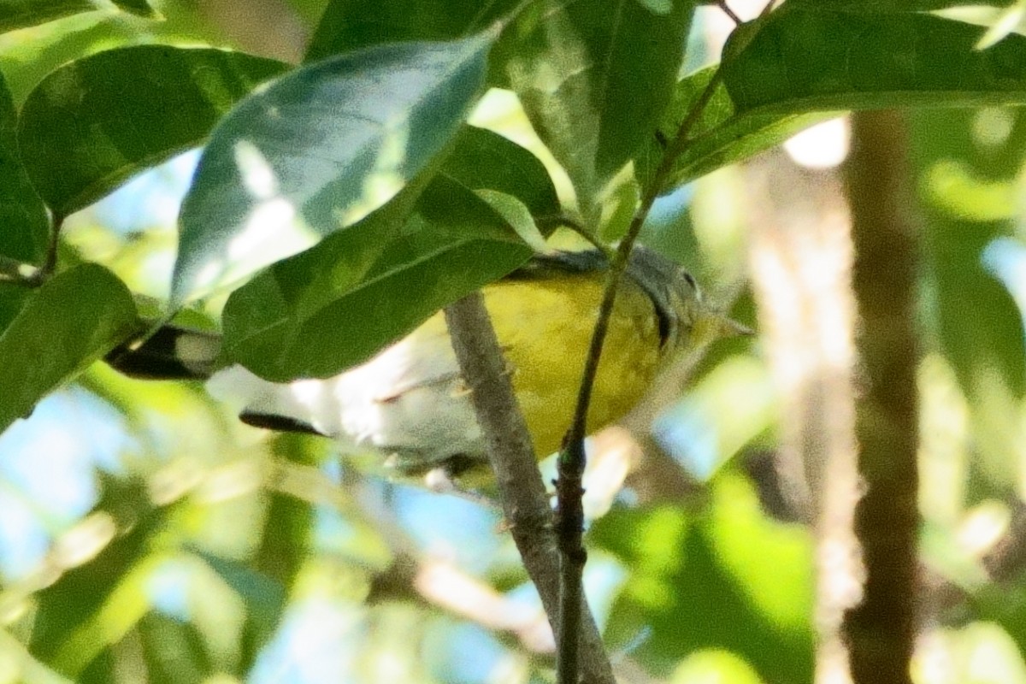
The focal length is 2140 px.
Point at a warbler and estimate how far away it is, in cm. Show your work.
Position in the image: (431, 380)
Endpoints: (113, 365), (739, 324)
Size in pixels = √((739 - 113)² + (365 - 324)²) = 627 px
True size ≈ 11.6 cm
Distance = focal length · true size / size in pixels = 2140 · 11.6 / 627 = 39.6 cm
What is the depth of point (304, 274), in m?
0.196
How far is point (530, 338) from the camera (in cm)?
37.6
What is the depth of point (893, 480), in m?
0.279
